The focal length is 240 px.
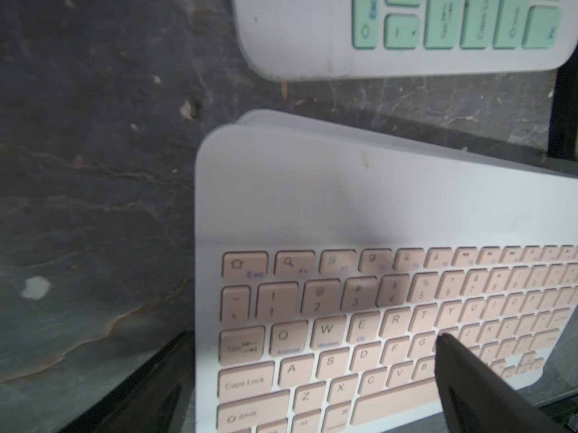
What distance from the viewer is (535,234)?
110 mm

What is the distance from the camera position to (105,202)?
0.265ft

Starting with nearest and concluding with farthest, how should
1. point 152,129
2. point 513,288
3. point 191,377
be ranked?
point 152,129
point 191,377
point 513,288

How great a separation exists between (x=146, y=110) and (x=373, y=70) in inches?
2.90

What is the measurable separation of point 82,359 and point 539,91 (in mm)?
222

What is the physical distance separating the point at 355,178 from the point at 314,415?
105 mm

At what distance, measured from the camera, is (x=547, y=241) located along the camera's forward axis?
4.51 inches

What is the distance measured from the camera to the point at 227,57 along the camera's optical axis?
0.243 ft

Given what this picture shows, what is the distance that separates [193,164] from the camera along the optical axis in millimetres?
82

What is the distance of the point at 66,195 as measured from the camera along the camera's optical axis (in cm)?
7.8

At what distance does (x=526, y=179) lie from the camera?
97 mm

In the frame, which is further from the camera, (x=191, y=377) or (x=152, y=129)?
(x=191, y=377)

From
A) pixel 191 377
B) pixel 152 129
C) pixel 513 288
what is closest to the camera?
pixel 152 129

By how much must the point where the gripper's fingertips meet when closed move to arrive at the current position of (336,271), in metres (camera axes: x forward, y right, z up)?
(-0.006, 0.008, 0.029)

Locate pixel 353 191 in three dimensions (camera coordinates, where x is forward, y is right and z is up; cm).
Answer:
(8.1, 2.2, 0.8)

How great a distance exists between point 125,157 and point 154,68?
2.6 cm

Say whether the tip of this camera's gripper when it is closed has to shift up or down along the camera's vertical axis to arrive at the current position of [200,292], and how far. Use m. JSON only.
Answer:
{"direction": "up", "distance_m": 0.025}

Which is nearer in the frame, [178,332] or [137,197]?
[137,197]

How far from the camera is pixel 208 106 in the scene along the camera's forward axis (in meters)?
0.08

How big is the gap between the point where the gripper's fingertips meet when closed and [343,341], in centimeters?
1.5

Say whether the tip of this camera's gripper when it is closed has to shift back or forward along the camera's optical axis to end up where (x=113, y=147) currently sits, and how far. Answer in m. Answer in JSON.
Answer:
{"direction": "back", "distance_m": 0.020}

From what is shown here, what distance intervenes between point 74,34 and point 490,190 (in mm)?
146

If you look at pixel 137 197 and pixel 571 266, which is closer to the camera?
pixel 137 197

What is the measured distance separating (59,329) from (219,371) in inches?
2.15

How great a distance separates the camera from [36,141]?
2.83 inches

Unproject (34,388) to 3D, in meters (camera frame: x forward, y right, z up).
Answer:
(0.097, -0.088, -0.056)

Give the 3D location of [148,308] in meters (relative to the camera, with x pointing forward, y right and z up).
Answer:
(0.096, -0.051, -0.032)
